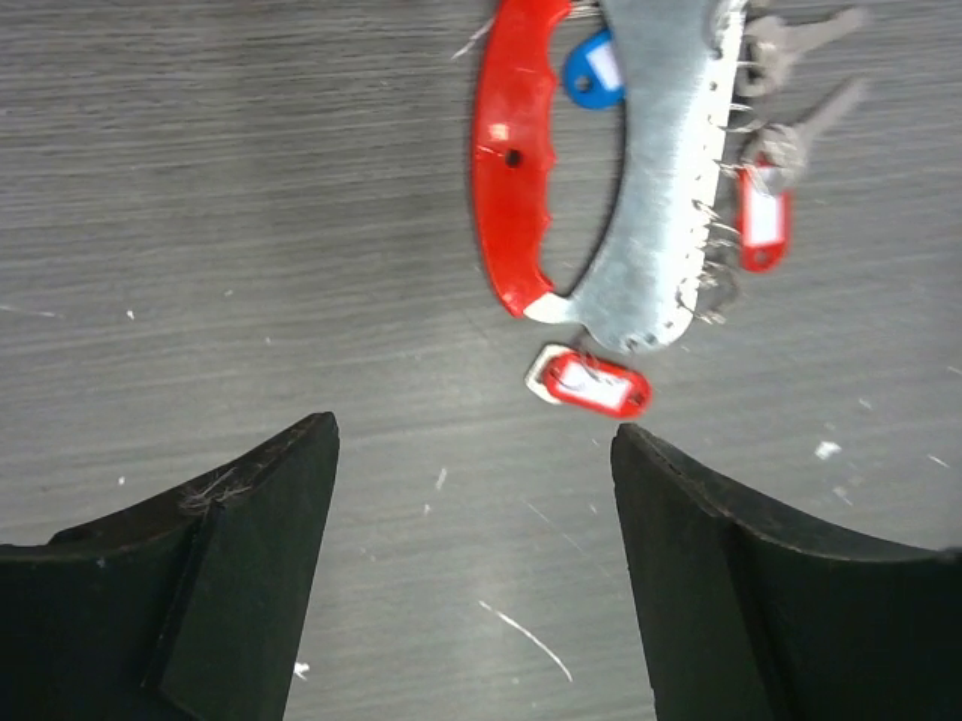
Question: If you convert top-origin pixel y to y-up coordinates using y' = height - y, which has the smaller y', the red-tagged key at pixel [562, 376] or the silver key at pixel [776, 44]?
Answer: the red-tagged key

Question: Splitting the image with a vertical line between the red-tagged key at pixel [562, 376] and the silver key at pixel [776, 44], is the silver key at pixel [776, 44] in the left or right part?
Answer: right

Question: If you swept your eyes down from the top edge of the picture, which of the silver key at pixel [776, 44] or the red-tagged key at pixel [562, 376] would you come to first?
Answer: the silver key

